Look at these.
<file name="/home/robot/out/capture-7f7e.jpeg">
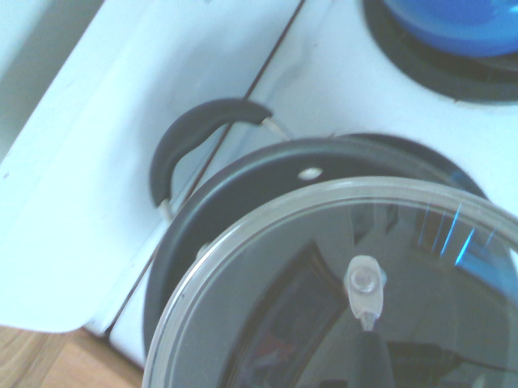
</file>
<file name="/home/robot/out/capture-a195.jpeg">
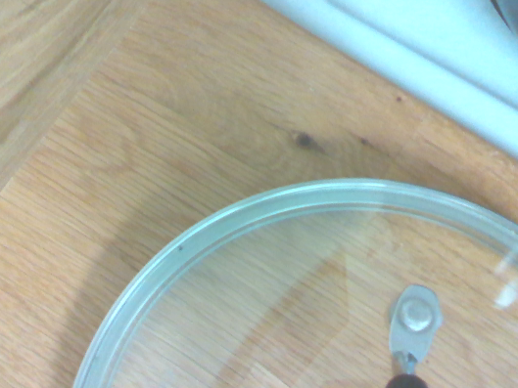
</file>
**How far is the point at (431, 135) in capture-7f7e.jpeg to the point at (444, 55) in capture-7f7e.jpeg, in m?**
0.055 m

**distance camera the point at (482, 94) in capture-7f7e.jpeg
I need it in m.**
0.322 m

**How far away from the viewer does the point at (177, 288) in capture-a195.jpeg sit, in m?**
0.191 m

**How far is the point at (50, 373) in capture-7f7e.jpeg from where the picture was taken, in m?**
0.339 m

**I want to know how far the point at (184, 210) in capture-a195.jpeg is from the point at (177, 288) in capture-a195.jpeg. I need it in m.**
0.026 m

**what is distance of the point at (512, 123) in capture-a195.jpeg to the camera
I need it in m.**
0.209 m

